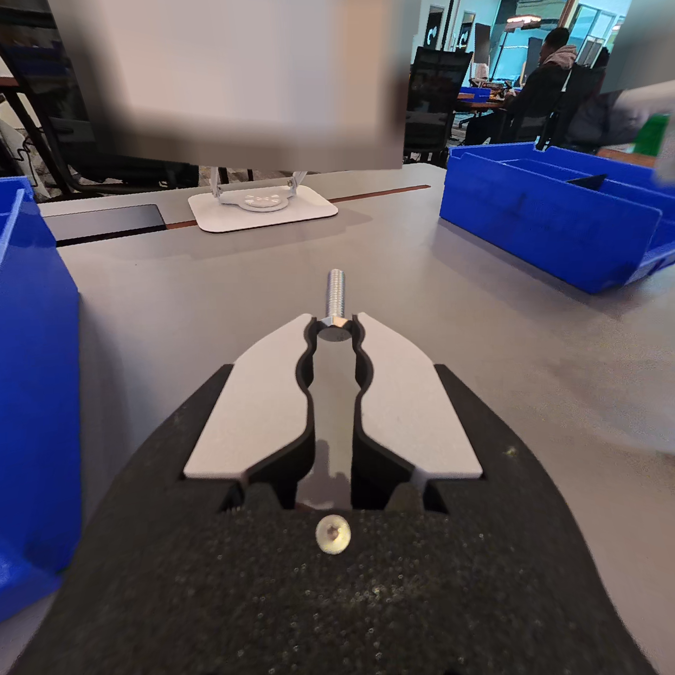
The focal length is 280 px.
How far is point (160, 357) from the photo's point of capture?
0.236 metres

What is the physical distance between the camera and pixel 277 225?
43.7 centimetres

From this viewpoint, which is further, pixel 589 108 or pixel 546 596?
pixel 589 108

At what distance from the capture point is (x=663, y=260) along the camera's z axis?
0.321 m

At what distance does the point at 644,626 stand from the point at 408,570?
7.43 inches

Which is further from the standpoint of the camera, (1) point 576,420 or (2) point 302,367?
(1) point 576,420

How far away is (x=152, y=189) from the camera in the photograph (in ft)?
4.607

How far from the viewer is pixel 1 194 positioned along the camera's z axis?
0.756 ft

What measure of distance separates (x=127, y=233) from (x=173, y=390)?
0.316 m

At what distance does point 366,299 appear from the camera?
0.310 metres

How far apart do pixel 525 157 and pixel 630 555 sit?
0.604 meters

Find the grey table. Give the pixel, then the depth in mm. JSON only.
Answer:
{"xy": [464, 329], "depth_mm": 283}

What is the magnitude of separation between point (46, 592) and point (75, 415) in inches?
3.94

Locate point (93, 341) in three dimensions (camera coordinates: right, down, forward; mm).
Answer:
(-210, 3, 244)

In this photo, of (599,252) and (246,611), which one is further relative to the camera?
(599,252)

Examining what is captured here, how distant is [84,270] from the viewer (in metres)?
0.321

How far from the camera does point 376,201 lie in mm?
545

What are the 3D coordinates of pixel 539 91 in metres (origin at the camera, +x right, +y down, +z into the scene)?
(1.814, -2.208, 2.543)

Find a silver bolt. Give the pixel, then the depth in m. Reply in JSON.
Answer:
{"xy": [336, 295], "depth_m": 0.143}
